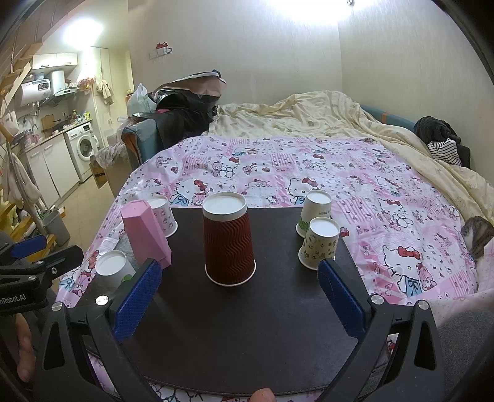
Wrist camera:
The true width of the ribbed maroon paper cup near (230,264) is 6.6 centimetres.
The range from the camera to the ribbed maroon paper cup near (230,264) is 26.4 centimetres.
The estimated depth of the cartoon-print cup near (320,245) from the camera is 27.1 centimetres.
